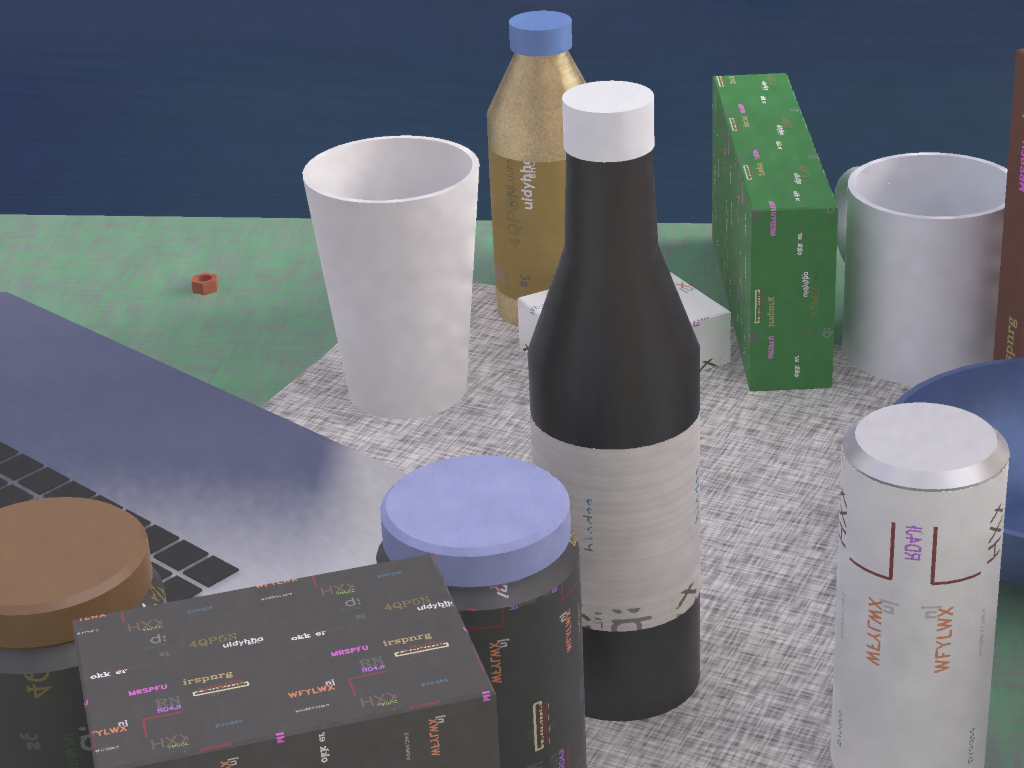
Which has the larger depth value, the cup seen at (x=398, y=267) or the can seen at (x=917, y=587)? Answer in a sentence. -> Checking the cup seen at (x=398, y=267) against the can seen at (x=917, y=587), the farther from the camera turns out to be the cup.
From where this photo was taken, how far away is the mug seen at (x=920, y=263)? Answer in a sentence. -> The mug seen at (x=920, y=263) has a depth from the camera of 947 millimeters.
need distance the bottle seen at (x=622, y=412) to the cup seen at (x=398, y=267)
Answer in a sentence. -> A string stretched from the bottle seen at (x=622, y=412) to the cup seen at (x=398, y=267) would measure 249 millimeters.
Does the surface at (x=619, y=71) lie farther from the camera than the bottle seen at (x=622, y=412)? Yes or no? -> yes
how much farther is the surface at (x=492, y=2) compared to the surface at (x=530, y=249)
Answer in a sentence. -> The distance from the camera to the surface at (x=492, y=2) minus the distance to the surface at (x=530, y=249) comes out to 264 millimeters.
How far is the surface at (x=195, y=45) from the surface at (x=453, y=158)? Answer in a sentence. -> The surface at (x=195, y=45) and the surface at (x=453, y=158) sit about 420 millimeters from each other.
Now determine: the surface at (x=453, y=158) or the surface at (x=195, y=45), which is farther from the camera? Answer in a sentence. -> Between the surface at (x=453, y=158) and the surface at (x=195, y=45), the object deeper in the scene is the surface at (x=195, y=45).
